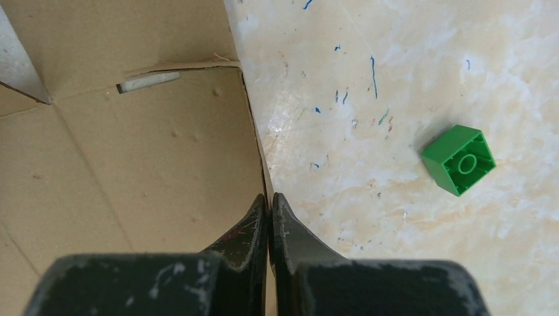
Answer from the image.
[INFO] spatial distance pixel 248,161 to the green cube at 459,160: 5.1 inches
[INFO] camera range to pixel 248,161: 6.5 inches
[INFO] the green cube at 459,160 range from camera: 6.9 inches
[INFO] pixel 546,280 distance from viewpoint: 10.9 inches
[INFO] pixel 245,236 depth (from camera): 3.5 inches
